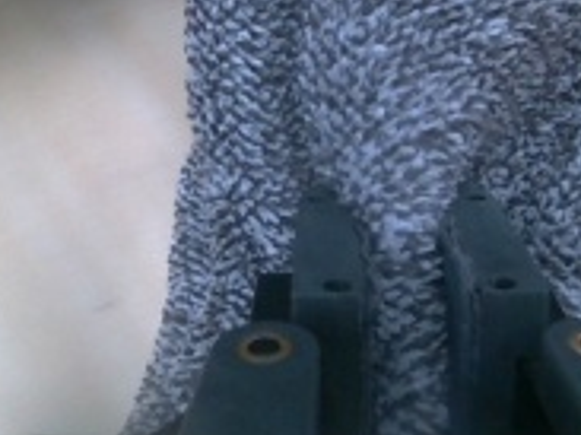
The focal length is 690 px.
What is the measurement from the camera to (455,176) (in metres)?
0.086

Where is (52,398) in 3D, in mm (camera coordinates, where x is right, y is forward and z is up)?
(-56, 167, -42)

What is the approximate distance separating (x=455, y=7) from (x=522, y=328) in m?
0.039

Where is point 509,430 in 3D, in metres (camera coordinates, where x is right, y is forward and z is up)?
(0.024, 0.074, -0.023)

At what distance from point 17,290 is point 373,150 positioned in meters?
0.124

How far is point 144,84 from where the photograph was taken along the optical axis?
19.0cm

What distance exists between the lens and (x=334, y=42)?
8.7 centimetres

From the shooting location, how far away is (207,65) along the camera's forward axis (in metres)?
0.092

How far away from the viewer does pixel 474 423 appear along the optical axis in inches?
2.92

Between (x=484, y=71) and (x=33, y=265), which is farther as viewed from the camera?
(x=33, y=265)

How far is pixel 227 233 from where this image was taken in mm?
95

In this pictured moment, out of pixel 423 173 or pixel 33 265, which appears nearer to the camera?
pixel 423 173

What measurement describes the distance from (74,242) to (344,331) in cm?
12.4

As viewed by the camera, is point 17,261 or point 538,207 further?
point 17,261

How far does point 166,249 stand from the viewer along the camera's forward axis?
17.3 centimetres

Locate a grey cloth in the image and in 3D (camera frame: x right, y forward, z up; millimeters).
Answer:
(452, 23), at (20, 83, 24)

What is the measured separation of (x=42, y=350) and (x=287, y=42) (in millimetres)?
114

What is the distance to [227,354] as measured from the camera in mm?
68
